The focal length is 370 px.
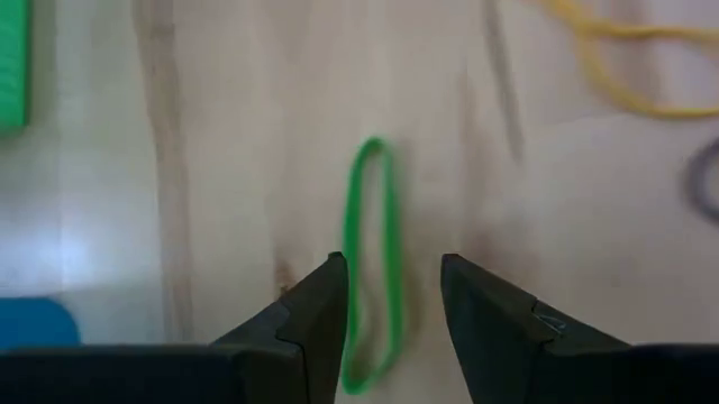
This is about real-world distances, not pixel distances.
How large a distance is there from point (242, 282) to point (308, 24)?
0.097 m

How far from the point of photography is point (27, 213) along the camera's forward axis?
0.486ft

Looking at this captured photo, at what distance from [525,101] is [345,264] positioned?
0.079 metres

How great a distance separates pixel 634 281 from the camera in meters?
0.107

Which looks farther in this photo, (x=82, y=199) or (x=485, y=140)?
(x=82, y=199)

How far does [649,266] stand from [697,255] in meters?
0.013

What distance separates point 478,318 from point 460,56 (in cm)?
8.8

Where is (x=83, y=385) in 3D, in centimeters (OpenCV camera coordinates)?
(-2.8, 1.8, 3.6)

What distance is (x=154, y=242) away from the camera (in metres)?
0.137

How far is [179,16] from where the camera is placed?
5.69 inches

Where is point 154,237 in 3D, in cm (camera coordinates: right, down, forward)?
(-7.9, 1.2, 13.7)

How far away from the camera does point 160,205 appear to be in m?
0.138

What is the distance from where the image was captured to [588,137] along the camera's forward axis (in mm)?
113

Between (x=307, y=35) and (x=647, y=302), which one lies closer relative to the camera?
(x=647, y=302)

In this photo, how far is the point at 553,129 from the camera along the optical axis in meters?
0.116

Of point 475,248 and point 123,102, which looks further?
point 123,102

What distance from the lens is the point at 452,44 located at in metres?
0.124
